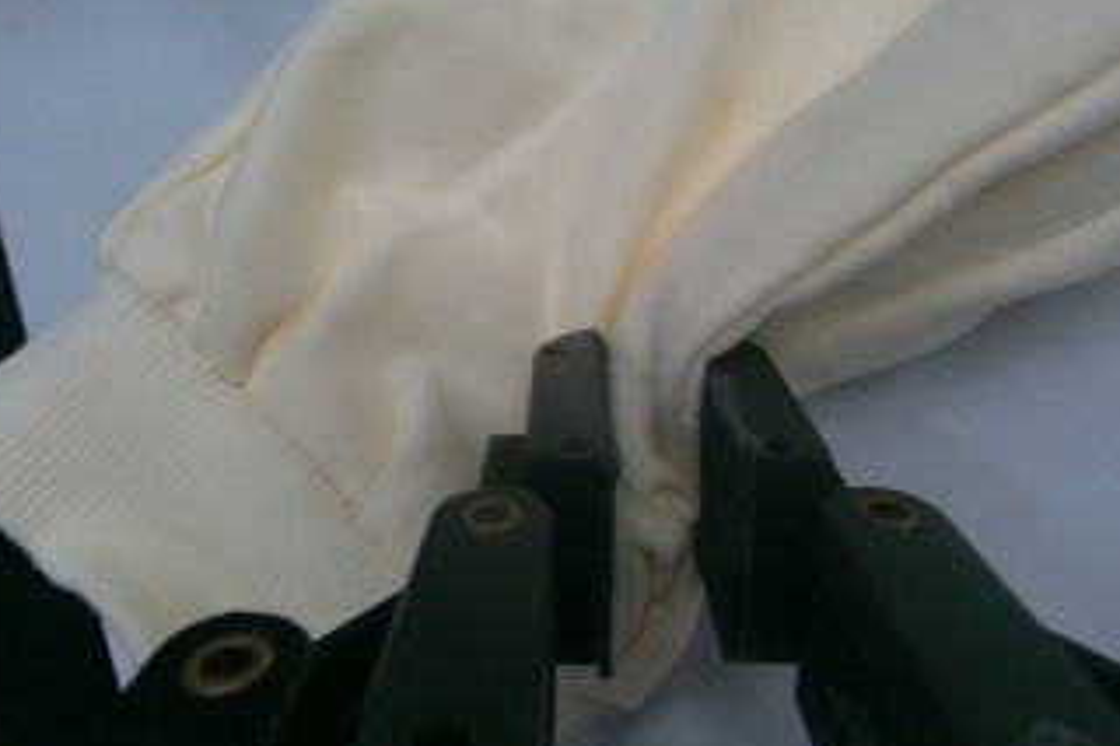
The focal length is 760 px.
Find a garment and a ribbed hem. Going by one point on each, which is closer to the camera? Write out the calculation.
Garment: pixel (691, 141), depth ≈ 10.8 cm
Ribbed hem: pixel (106, 450), depth ≈ 13.1 cm
Compare the depths: 10.8 < 13.1
Answer: garment
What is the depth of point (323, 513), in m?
0.117
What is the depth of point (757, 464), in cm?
7.3
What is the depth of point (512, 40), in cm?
12.7
